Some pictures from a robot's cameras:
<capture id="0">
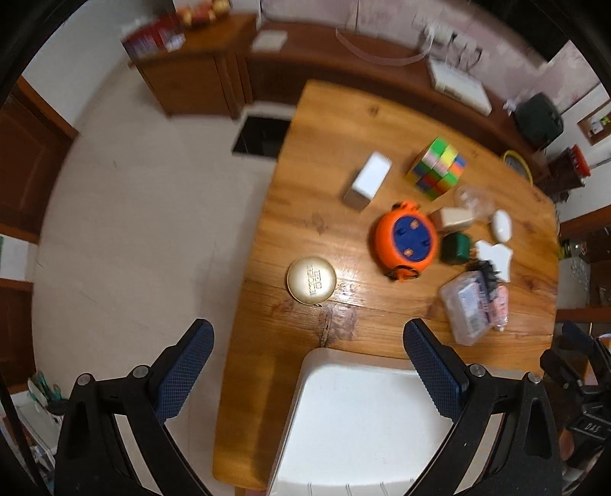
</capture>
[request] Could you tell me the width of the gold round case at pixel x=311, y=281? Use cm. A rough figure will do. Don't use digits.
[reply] Six centimetres.
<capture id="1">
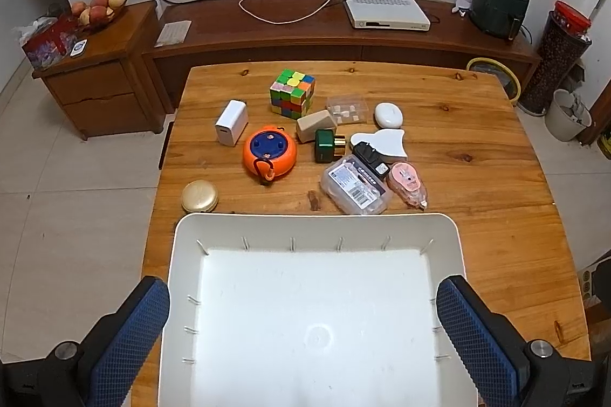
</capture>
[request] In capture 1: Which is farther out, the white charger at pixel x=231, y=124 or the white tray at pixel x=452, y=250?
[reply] The white charger.
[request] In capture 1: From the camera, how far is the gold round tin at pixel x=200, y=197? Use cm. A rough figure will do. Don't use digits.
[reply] Forty-nine centimetres.
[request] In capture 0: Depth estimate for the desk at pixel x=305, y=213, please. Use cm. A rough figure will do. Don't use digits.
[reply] Thirty-one centimetres.
